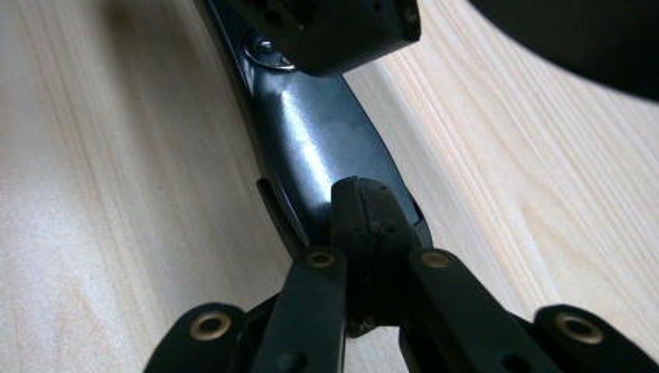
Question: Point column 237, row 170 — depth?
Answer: 0.126 m

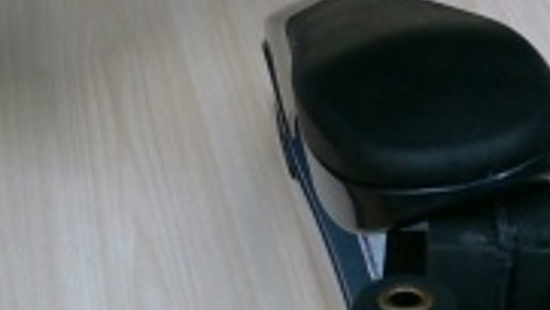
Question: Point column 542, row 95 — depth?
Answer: 0.090 m

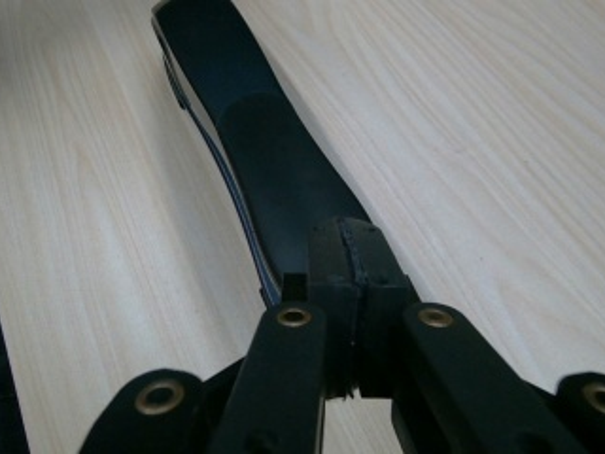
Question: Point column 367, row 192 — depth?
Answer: 0.237 m

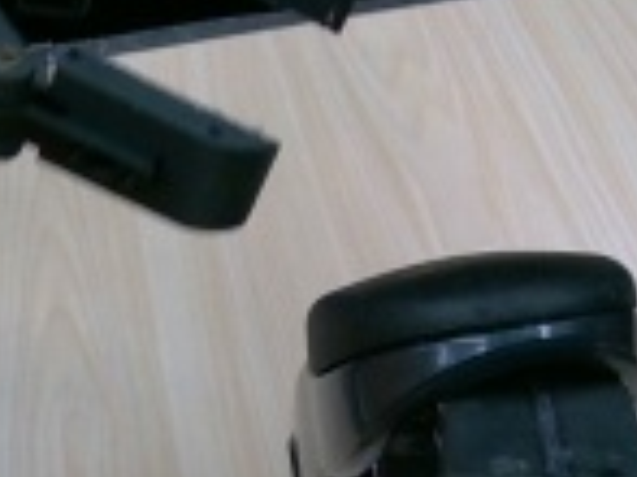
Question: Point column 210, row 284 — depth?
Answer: 0.398 m

